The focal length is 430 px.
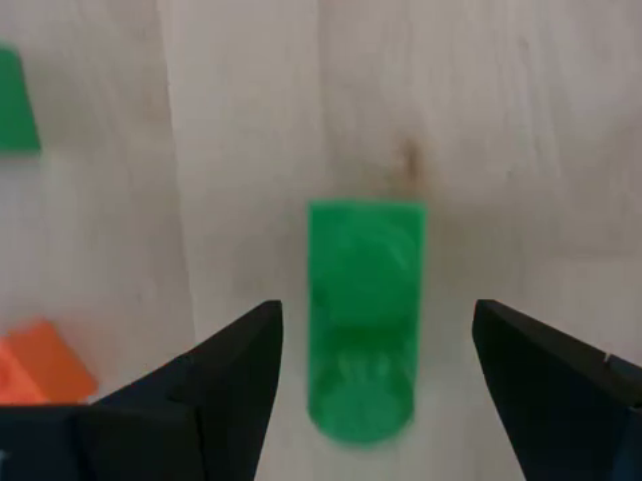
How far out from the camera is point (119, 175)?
0.467ft

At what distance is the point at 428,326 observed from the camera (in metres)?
0.138

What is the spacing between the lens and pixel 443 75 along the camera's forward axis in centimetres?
12.5

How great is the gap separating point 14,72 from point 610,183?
18.5 cm

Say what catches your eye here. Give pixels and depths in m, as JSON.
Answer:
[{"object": "green block", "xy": [365, 318], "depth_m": 0.102}]

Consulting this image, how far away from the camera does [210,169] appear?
13.8 centimetres

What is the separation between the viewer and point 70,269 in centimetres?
15.0

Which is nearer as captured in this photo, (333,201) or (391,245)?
(391,245)

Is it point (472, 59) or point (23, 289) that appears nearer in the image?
point (472, 59)

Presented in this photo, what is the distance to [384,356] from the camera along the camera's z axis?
0.102 m

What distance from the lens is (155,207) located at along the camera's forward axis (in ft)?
0.468

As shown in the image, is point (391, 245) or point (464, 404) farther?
point (464, 404)

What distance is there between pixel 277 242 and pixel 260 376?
60 mm

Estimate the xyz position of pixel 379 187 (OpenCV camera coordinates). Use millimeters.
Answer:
(18, -16, 133)

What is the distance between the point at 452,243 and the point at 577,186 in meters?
0.040

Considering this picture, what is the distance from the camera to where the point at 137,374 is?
0.504 feet

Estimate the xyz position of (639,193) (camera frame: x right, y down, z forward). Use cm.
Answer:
(9.4, -1.4, 12.3)

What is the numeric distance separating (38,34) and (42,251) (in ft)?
0.230
